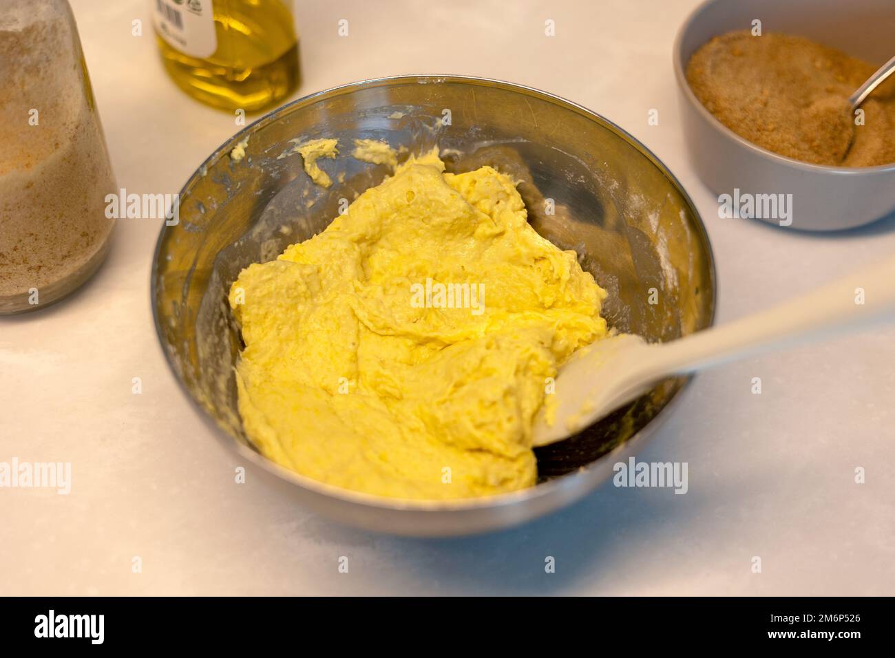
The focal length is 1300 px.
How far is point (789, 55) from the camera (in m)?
0.708
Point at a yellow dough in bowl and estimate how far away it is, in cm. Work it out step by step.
Position in the image: (412, 338)
Opposite edges: (251, 438), (573, 252)
Size in pixels = √((573 - 251)² + (438 - 252)²) = 372 px
Actual size ≈ 17.1 cm
Depth = focal length × actual size / size in pixels = 1300 × 17.1 / 372 = 59.8 cm
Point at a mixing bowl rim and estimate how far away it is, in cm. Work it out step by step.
Position in the image: (432, 504)
Opposite edges: (167, 361), (713, 253)
Size in pixels = √((713 - 167)² + (361 - 253)²) = 557 px
Actual size ≈ 21.6 cm
Depth = focal length × actual size / size in pixels = 1300 × 21.6 / 557 = 50.4 cm
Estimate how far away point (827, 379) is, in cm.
63.4
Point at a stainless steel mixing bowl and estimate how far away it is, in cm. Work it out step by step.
Position in the image: (470, 134)
Opposite edges: (157, 259), (712, 259)
Size in pixels = 712 - 157 = 555 px
Actual size ≈ 26.4 cm
Depth = focal length × actual size / size in pixels = 1300 × 26.4 / 555 = 61.8 cm
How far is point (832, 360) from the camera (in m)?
0.641
